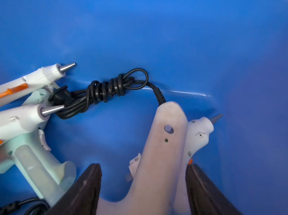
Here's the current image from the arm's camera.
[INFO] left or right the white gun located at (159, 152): Right.
